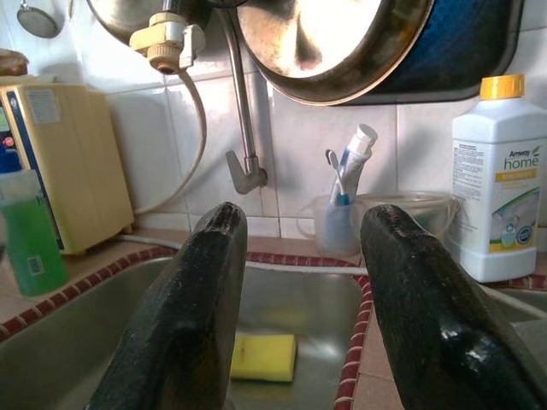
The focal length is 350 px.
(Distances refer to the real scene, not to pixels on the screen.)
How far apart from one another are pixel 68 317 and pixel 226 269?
0.514m

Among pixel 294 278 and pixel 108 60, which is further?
pixel 108 60

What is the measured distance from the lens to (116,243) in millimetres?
641

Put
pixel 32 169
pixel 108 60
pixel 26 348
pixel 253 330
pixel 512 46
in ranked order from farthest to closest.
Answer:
pixel 108 60, pixel 253 330, pixel 32 169, pixel 26 348, pixel 512 46

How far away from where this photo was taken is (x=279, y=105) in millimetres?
532

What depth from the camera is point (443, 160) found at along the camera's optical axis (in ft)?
1.521

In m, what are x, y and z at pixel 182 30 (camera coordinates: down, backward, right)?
(-0.170, -0.344, -0.093)

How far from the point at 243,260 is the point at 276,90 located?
469 mm

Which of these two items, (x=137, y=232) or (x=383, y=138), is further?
(x=137, y=232)

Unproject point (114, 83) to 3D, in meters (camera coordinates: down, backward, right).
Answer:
(-0.218, -0.641, -0.300)

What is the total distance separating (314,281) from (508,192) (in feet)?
0.845

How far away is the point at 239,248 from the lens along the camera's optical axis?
8.9 cm

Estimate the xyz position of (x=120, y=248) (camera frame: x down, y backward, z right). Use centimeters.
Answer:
(9.0, -61.4, -27.8)

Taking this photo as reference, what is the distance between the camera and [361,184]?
0.513 meters

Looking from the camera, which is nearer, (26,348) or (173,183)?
(26,348)

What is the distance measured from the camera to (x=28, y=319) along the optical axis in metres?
0.431

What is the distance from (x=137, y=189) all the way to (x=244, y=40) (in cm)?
37.4

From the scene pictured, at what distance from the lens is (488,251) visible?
0.379 meters

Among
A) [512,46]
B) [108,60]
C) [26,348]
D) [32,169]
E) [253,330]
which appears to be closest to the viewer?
[512,46]

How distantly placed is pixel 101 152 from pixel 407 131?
0.512 metres

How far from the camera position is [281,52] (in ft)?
1.456

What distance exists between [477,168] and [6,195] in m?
0.572

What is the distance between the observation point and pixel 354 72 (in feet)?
1.361
